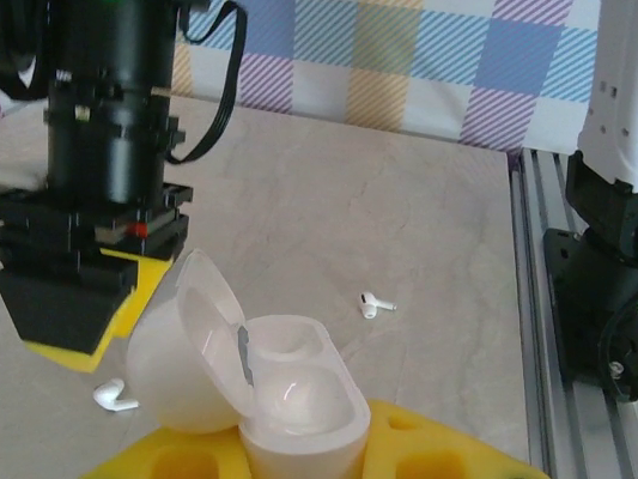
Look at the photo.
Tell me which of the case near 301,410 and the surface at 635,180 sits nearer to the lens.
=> The case near 301,410.
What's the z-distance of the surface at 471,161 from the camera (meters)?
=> Depth: 0.647 m.
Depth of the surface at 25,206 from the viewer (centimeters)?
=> I'd estimate 20.0 cm.
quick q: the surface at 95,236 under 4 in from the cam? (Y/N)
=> N
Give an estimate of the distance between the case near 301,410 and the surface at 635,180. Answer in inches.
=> Somewhere around 13.0 in.
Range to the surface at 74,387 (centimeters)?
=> Estimated at 32.6 cm.
